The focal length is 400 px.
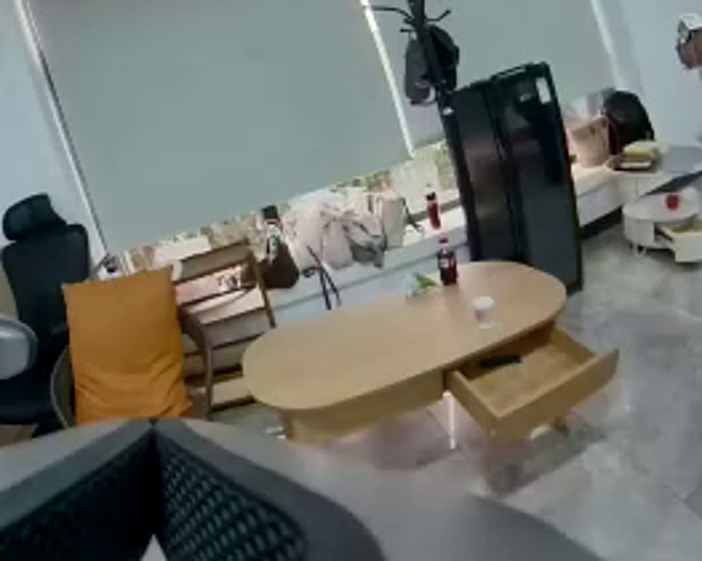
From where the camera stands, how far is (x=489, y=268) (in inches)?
60.80

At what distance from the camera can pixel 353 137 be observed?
2.13 meters

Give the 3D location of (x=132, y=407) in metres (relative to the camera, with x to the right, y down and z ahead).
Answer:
(-0.621, 0.409, 1.077)

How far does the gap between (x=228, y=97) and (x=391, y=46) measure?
0.93m

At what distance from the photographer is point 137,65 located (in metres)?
1.63

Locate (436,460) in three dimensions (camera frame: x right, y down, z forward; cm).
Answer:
(30.3, 57.9, 138.1)

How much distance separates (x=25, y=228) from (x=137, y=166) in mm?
663

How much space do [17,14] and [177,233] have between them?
1.46 metres

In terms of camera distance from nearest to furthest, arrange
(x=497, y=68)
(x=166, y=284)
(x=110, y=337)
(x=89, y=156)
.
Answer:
(x=110, y=337), (x=166, y=284), (x=89, y=156), (x=497, y=68)

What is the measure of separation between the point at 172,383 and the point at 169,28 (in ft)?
5.59

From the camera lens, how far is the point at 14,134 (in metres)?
1.32

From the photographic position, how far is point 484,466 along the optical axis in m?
1.33

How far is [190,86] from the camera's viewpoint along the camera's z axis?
5.767 ft

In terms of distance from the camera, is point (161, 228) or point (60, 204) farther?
point (161, 228)

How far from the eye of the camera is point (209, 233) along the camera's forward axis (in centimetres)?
207.6

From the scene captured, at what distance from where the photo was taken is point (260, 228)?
212.0 cm

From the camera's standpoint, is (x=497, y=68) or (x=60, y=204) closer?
(x=60, y=204)

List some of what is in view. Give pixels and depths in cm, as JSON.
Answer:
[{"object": "table", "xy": [401, 345], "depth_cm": 120.0}]
